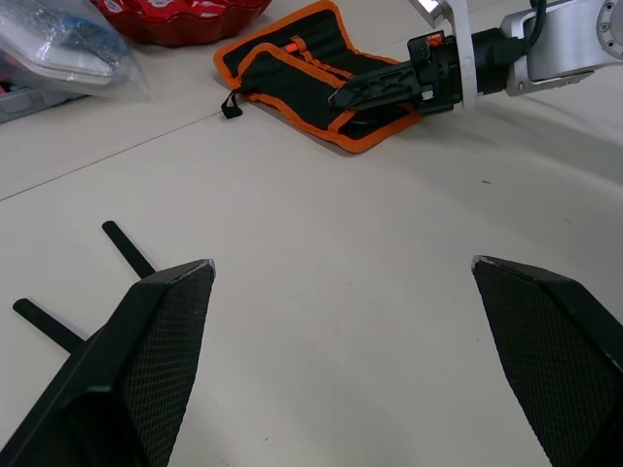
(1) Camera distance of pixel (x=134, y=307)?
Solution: roughly 68 millimeters
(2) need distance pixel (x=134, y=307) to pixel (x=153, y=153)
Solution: roughly 289 millimeters
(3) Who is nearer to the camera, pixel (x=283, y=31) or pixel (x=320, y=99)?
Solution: pixel (x=320, y=99)
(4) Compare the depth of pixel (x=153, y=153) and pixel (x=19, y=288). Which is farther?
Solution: pixel (x=153, y=153)
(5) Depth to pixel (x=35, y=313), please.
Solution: roughly 214 millimeters
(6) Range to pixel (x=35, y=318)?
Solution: roughly 212 millimeters
